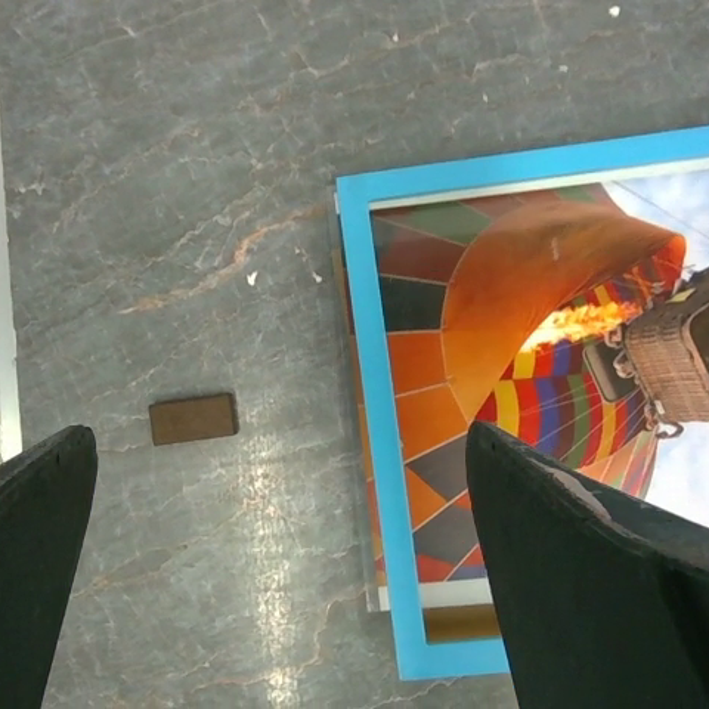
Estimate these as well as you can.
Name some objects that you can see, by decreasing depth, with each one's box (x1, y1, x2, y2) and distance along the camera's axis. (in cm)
- small brown block: [149, 393, 239, 446]; 45.6 cm
- small brown block: [422, 604, 501, 643]; 42.1 cm

